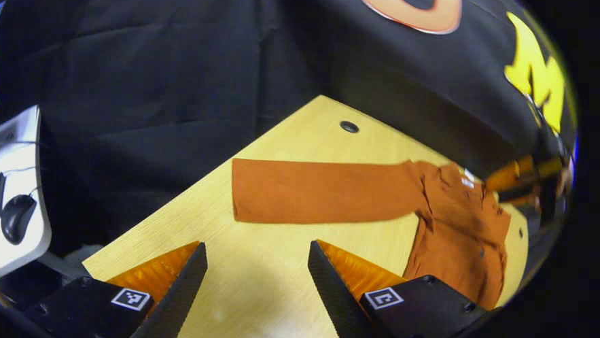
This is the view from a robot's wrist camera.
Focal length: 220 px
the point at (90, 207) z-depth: 0.617 m.
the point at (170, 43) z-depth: 0.412 m.
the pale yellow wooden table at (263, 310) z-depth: 0.192 m.
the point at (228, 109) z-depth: 0.680 m.
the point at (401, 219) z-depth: 0.354 m.
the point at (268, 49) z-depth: 0.586 m.
